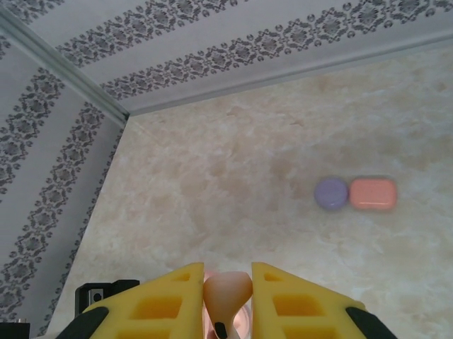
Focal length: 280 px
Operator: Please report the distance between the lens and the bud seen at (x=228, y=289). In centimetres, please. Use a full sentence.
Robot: Seen from the camera, the bud seen at (x=228, y=289) lies at a depth of 8.7 centimetres.
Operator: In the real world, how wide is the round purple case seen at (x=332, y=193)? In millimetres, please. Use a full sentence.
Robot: The breadth of the round purple case seen at (x=332, y=193) is about 49 millimetres.
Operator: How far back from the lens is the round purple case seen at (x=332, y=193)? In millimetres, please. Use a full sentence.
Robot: Seen from the camera, the round purple case seen at (x=332, y=193) lies at a depth of 415 millimetres.
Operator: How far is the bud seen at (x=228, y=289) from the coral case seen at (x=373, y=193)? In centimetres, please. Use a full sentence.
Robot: The straight-line distance between the bud seen at (x=228, y=289) and the coral case seen at (x=373, y=193) is 36.3 centimetres.
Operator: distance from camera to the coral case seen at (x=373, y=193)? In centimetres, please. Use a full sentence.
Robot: The camera is separated from the coral case seen at (x=373, y=193) by 38.7 centimetres.
